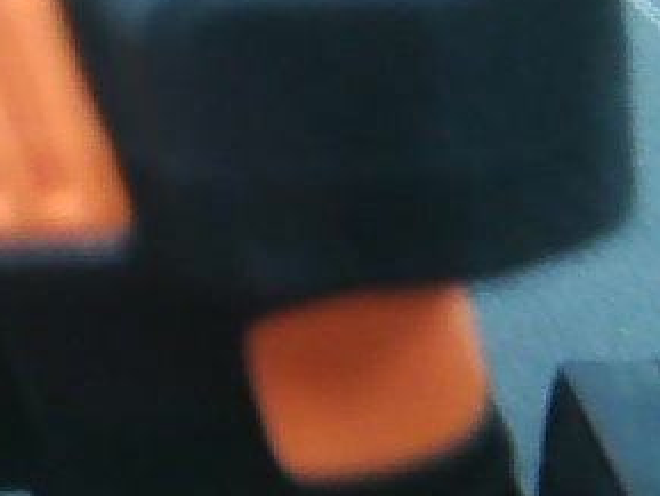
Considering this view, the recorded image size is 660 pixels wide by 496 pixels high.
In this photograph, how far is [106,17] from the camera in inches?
2.05

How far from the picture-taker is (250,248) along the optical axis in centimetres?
6.1

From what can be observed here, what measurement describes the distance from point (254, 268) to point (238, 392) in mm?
20

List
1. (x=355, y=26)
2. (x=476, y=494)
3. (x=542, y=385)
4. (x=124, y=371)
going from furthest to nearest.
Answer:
(x=542, y=385) → (x=476, y=494) → (x=124, y=371) → (x=355, y=26)

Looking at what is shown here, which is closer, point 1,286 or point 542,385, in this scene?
point 1,286

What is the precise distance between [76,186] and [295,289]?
0.013m

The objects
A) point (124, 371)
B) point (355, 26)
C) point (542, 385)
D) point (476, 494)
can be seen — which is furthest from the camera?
point (542, 385)

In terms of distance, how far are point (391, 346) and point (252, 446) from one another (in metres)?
0.014

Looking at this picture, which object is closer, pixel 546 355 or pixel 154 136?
pixel 154 136

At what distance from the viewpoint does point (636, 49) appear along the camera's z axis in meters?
0.398

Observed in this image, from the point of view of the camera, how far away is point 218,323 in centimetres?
7.0

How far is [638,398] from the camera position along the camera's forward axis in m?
0.110

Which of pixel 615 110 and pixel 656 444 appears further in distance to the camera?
pixel 656 444

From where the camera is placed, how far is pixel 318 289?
63 mm

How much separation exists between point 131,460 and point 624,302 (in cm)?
21.5

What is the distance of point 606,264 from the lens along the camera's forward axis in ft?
0.992

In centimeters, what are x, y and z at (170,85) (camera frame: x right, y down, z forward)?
(-0.8, -0.8, 5.3)

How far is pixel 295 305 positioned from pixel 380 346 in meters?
0.014

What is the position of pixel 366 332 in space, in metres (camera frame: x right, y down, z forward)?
(0.002, 0.006, 0.076)

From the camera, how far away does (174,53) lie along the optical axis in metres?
0.052

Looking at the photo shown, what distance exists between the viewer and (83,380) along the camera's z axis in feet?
0.293

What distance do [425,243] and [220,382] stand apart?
0.024 m

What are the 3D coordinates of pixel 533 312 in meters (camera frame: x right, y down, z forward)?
(0.050, 0.016, 0.291)
